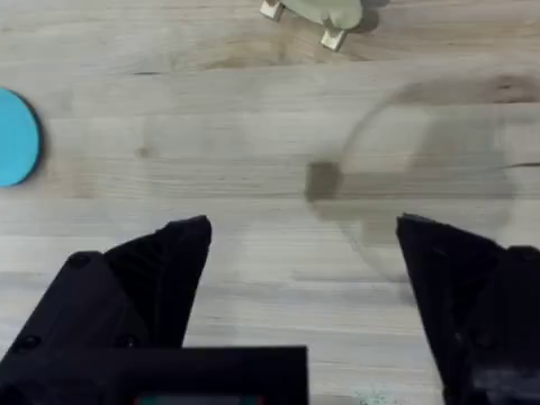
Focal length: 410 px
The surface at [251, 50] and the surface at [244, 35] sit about 16 millimetres from each other.
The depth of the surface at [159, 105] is 455 millimetres.
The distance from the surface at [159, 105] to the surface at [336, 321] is 303 millimetres.
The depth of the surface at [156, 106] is 455 millimetres.
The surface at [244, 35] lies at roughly 421 millimetres from the camera.
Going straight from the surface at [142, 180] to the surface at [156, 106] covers 84 millimetres.
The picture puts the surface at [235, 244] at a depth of 458 millimetres.
